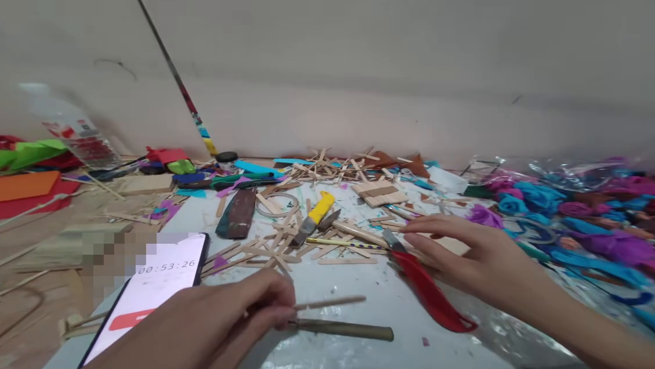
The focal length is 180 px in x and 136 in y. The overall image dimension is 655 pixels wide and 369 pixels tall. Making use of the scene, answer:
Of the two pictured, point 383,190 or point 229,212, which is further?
point 383,190

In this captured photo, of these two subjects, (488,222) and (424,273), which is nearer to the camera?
(424,273)

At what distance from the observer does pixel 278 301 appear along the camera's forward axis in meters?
0.14

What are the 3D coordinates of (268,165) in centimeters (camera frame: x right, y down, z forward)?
(-18.3, -8.0, 55.1)

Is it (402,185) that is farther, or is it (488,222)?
(402,185)

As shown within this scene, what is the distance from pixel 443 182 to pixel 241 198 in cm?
51.9

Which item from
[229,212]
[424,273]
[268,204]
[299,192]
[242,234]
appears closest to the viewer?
[424,273]

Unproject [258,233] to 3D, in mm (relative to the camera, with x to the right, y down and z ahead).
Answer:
(-120, 110, 305)

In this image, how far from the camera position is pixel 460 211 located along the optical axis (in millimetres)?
428

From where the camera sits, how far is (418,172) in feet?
1.75

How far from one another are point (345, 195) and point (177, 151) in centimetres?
42.8

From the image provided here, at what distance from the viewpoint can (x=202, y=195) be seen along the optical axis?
1.213ft

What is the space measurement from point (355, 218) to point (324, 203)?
0.07 metres

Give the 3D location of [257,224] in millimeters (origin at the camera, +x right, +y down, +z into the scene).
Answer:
(-127, 95, 320)

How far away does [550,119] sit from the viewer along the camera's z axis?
0.81 metres

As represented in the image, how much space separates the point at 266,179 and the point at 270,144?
0.756 ft

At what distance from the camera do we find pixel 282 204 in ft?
1.22

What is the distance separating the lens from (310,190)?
42.7 centimetres

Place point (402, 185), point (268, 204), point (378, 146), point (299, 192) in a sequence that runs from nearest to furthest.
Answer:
point (268, 204) < point (299, 192) < point (402, 185) < point (378, 146)

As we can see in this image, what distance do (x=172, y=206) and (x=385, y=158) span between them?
1.752 feet

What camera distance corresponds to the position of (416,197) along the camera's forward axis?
45.1 centimetres

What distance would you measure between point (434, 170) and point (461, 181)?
75 millimetres

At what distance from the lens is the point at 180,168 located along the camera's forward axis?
0.40 metres
